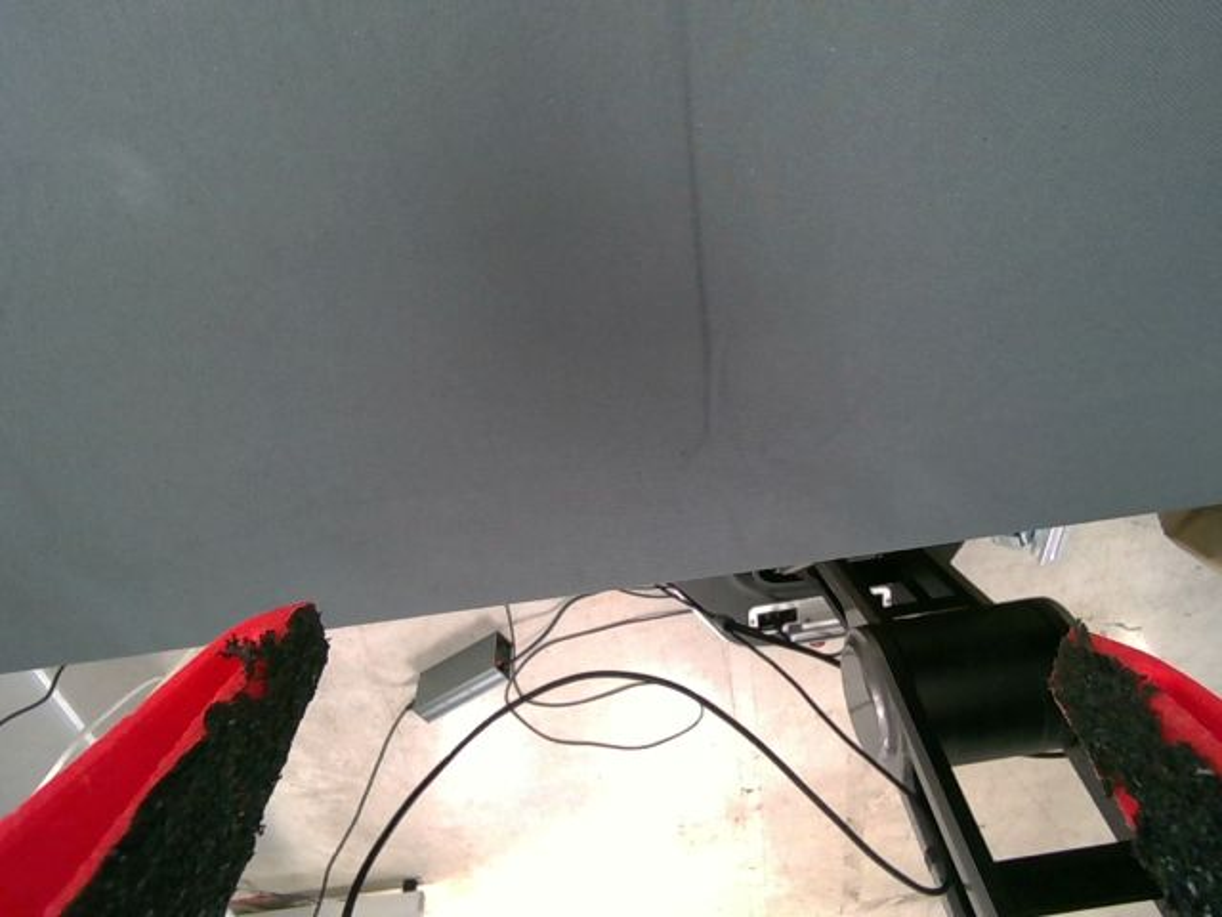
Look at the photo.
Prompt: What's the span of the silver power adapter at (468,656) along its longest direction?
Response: 22.1 centimeters end to end.

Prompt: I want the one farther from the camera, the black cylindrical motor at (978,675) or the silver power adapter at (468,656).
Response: I'd go with the silver power adapter.

